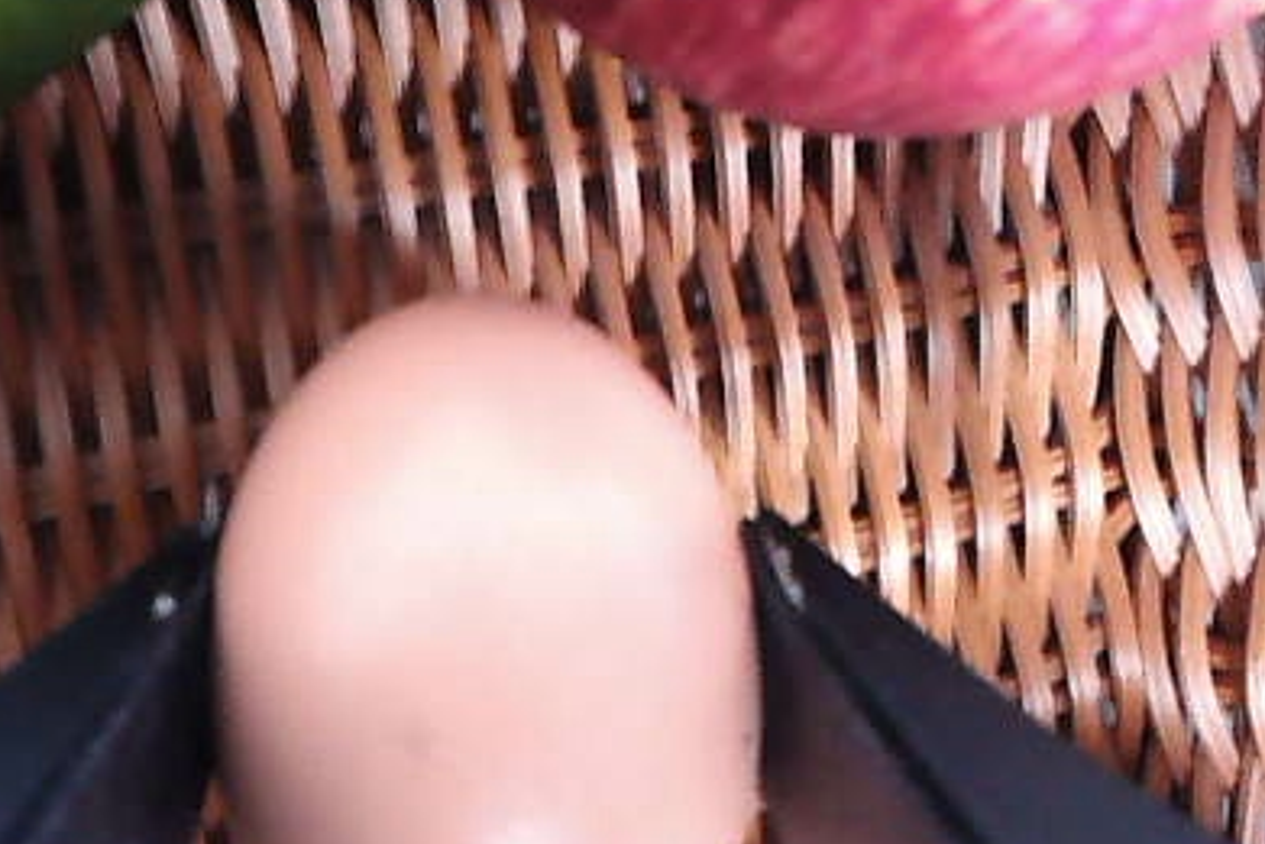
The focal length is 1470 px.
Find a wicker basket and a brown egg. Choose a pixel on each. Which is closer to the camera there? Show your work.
Wicker basket: at (1121, 379), depth ≈ 14.6 cm
Brown egg: at (490, 661), depth ≈ 9.7 cm
Comparison: 9.7 < 14.6
Closer: brown egg
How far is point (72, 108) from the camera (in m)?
0.132
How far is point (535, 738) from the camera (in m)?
0.096
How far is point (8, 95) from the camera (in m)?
0.102
